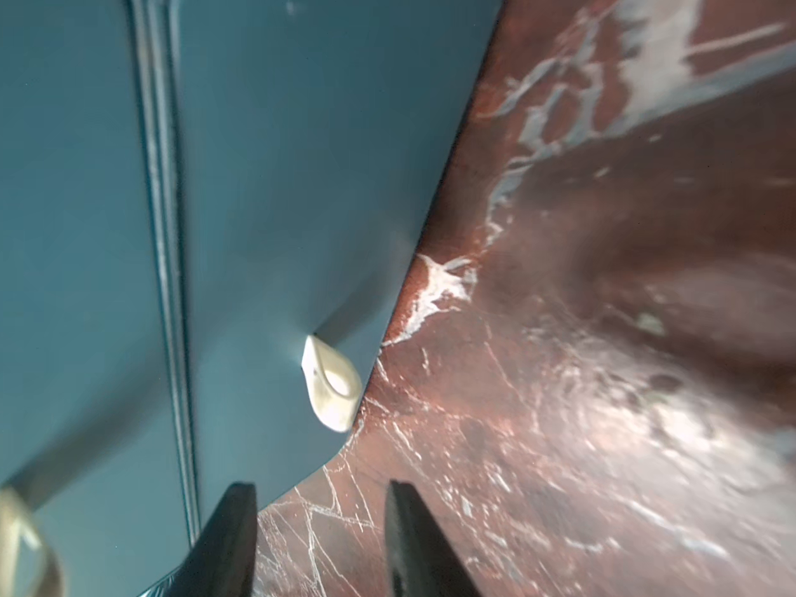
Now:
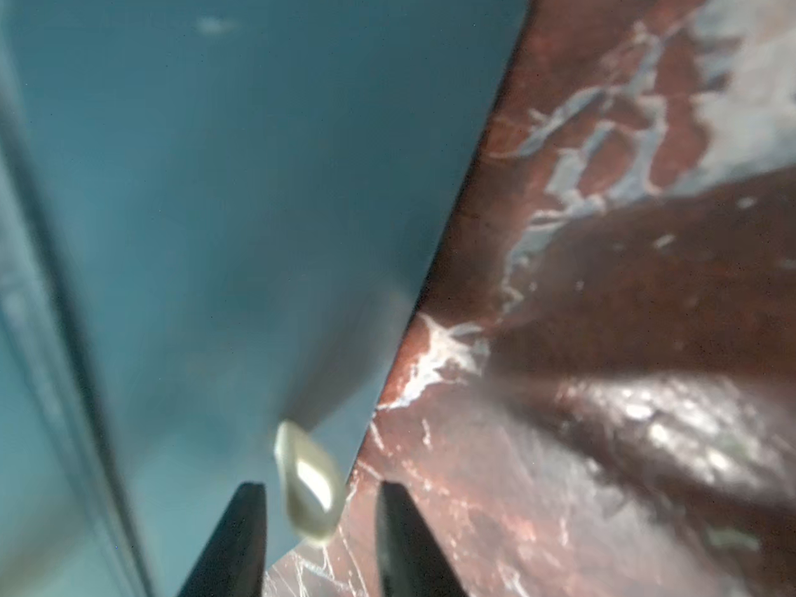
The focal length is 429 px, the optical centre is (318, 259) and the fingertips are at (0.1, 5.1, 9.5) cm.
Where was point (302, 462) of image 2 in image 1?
[326, 368]
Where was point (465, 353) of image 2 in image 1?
[458, 283]
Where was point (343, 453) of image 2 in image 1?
[360, 363]
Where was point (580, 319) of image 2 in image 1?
[545, 241]
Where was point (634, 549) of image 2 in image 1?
[588, 424]
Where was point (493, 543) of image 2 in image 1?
[480, 446]
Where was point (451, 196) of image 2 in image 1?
[446, 150]
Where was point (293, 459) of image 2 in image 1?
[319, 364]
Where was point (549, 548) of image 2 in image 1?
[524, 439]
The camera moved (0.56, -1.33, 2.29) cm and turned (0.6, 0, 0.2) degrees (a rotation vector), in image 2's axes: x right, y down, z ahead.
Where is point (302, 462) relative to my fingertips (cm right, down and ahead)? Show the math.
In image 1: (326, 368)
Lens distortion: small
With the camera's turn undone = (326, 368) rotated by (-0.6, 0, -0.2) degrees = (326, 373)
Shift in y = 373 - 462 = -89 px
Pixels from centre = 373 - 259 = 114 px
Depth = (focal length * move down - pixels from centre * move ahead) / shift = (429 * (-1.33) - 114 * 2.29) / (-89) = (-570.57 - 261.06) / (-89) = -831.63 / (-89) = 9.3 cm
Right of the camera: about -0.3 cm
Down from the camera: about 4.1 cm
From the fingertips = (right, down, depth) - fingertips = (-0.3, 4.1, 9.3) - (0.1, 5.1, 9.5) = (-0.4, -1.0, -0.2) cm
Is that point where the fingertips would close? yes
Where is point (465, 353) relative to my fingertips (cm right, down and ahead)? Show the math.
In image 1: (458, 283)
Lens distortion: small
With the camera's turn undone = (458, 283) rotated by (-0.6, 0, -0.2) degrees = (458, 287)
Shift in y = 287 - 353 = -66 px
Pixels from centre = 287 - 259 = 28 px
Depth = (focal length * move down - pixels from centre * move ahead) / shift = (429 * (-1.33) - 28 * 2.29) / (-66) = (-570.57 - 64.12) / (-66) = -634.69 / (-66) = 9.6 cm
Right of the camera = (x - centre x) * depth / focal length = (465 - 318) * 9.6 / 429 = 3.3 cm
Down from the camera = (y - centre y) * depth / focal length = (353 - 259) * 9.6 / 429 = 2.1 cm
From the fingertips = (right, down, depth) - fingertips = (3.3, 2.1, 9.6) - (0.1, 5.1, 9.5) = (3.2, -3.0, 0.1) cm
Is that point where the fingertips would close? no
